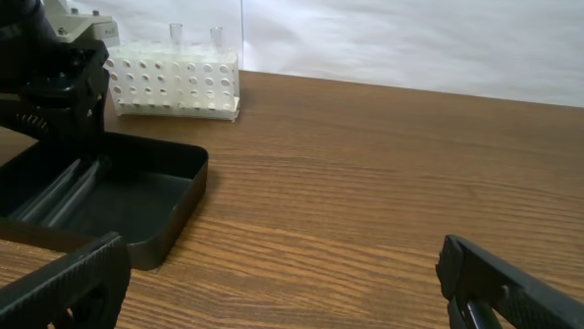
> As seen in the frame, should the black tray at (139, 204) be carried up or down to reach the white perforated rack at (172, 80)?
up
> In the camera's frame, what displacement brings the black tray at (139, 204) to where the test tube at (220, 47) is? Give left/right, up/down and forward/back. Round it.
6 cm to the right, 20 cm up, 13 cm forward
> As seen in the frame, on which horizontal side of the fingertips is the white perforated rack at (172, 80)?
left
